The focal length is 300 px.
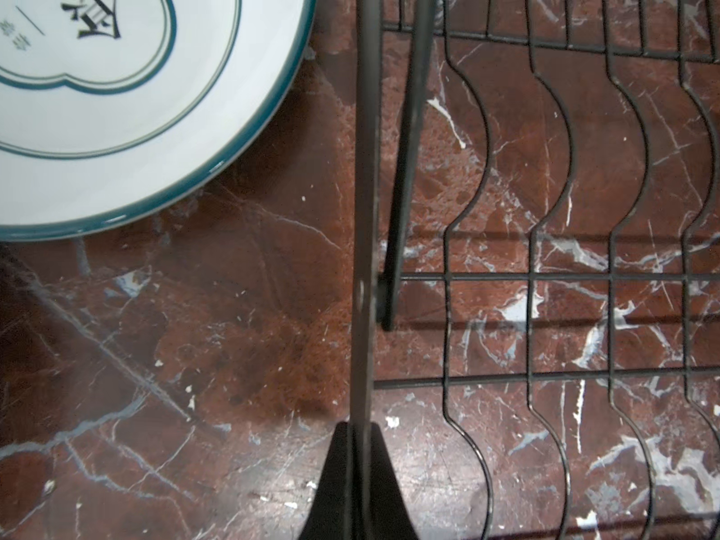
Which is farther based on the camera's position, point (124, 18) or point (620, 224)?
point (620, 224)

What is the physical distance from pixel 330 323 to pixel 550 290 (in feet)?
0.351

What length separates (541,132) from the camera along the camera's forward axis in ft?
0.488

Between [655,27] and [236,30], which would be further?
[655,27]

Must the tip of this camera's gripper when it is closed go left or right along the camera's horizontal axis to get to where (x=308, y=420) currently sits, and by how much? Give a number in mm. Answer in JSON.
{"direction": "left", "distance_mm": 23}

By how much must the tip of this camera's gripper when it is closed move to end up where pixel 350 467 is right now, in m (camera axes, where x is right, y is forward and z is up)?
(-0.003, -0.020, 0.004)

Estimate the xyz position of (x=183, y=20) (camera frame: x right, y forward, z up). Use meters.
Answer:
(-0.075, 0.128, 0.099)

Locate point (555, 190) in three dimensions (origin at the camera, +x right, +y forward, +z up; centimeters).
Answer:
(9.7, 14.9, 3.7)

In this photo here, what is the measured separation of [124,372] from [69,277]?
0.042 metres

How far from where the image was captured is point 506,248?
0.474ft

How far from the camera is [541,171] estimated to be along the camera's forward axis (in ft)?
0.485

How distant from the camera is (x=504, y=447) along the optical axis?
0.462ft

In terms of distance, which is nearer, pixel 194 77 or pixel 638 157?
pixel 194 77

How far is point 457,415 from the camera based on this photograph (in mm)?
139

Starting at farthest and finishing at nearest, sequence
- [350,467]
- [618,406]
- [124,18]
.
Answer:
[618,406]
[124,18]
[350,467]

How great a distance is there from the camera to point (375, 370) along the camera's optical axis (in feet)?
0.442

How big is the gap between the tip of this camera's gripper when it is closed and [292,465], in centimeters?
5.3

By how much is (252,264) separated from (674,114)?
0.745 feet

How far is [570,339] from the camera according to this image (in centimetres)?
14.6

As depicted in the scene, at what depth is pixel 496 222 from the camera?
0.144 metres

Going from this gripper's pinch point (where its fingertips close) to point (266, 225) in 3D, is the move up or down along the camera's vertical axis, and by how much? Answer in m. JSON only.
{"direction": "up", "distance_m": 0.068}

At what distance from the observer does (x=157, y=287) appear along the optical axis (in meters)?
0.127

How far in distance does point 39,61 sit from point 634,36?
27.7 cm

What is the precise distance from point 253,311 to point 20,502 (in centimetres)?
11.0

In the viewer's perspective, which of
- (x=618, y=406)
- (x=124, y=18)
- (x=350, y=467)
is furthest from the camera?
(x=618, y=406)

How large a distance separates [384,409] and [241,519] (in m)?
0.072

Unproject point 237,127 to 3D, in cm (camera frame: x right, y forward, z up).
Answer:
(-4.5, 11.1, 4.9)
